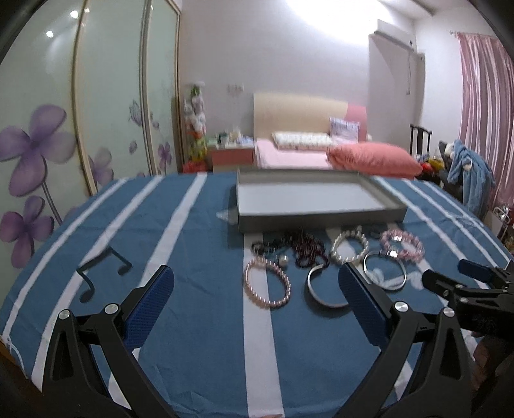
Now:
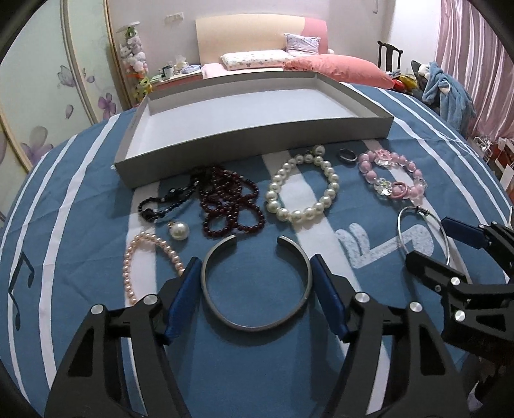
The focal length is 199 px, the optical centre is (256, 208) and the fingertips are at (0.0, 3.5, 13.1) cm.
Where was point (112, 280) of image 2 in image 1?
[233, 282]
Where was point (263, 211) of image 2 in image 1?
[328, 258]
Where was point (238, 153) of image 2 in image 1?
[311, 225]
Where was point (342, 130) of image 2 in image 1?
[373, 217]
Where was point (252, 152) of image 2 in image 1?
[320, 226]
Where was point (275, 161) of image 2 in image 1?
[333, 233]
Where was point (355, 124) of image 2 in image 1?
[381, 213]
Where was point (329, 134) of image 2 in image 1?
[365, 219]
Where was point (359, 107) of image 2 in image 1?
[386, 199]
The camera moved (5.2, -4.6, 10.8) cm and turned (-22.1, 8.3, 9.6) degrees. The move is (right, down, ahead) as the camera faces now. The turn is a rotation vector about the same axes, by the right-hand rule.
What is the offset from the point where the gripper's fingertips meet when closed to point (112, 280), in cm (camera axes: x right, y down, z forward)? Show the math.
Same point in image 1: (233, 282)
Lens distortion: too large to triangulate
Depth by eye ≈ 10.4 cm
Right of the camera ≈ -9.9 cm
Down from the camera ≈ 5.0 cm
Offset = (right, down, depth) - fingertips = (-9.9, 5.0, 10.4) - (0.0, 3.5, 13.1) = (-9.9, 1.5, -2.7) cm
If I closed now, would that point be between the fingertips? no
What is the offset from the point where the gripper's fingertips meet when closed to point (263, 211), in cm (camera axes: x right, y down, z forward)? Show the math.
Same point in image 1: (328, 258)
Lens distortion: too large to triangulate
Depth by eye ≈ 13.8 cm
Right of the camera = (x - centre x) * depth / focal length = (263 - 256) * 13.8 / 199 = 0.5 cm
Down from the camera = (y - centre y) * depth / focal length = (211 - 208) * 13.8 / 199 = 0.2 cm
Offset = (right, down, depth) - fingertips = (0.5, 0.2, 13.8) - (0.0, 3.5, 13.1) = (0.5, -3.3, 0.7) cm
If I closed now, would that point be between the fingertips? no
